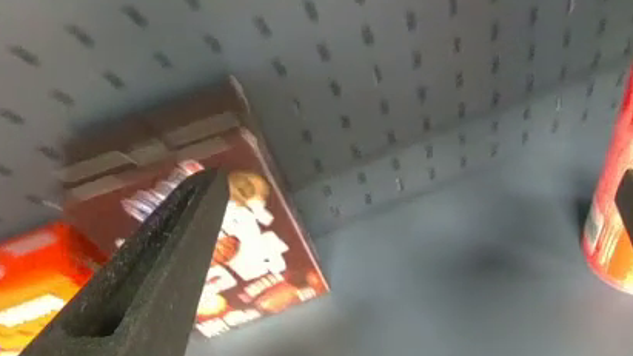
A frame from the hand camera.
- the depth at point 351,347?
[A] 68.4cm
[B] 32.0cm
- [B] 32.0cm
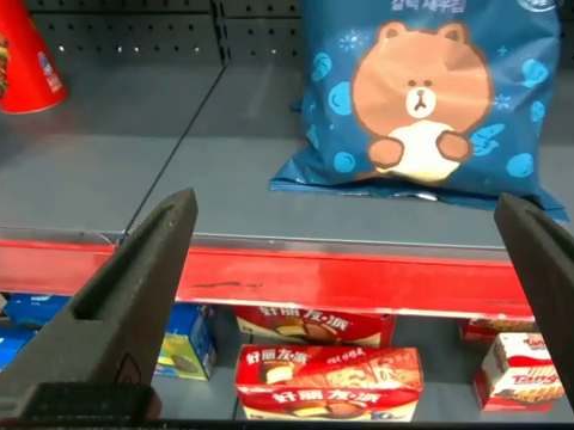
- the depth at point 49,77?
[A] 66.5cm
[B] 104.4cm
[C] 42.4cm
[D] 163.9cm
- [C] 42.4cm
